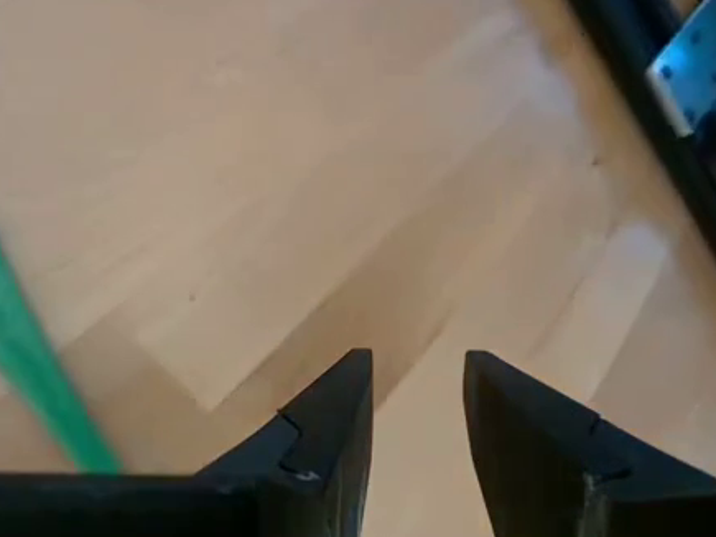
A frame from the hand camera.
> farther from camera: pixel (708, 150) than pixel (181, 109)?
(A) No (B) Yes
(B)
> farther from camera: pixel (259, 267) than pixel (104, 267)?
(A) No (B) Yes
(B)
> Taking 0.08 m as the threshold, is pixel (318, 331) beyond it from the camera?
(A) No (B) Yes
(B)
> Pixel (311, 218) closer than 0.4 m to the lens?
(A) Yes (B) No
(A)
> From pixel (104, 267), how far is pixel (259, 267)?
(A) 0.024 m (B) 0.052 m
(B)
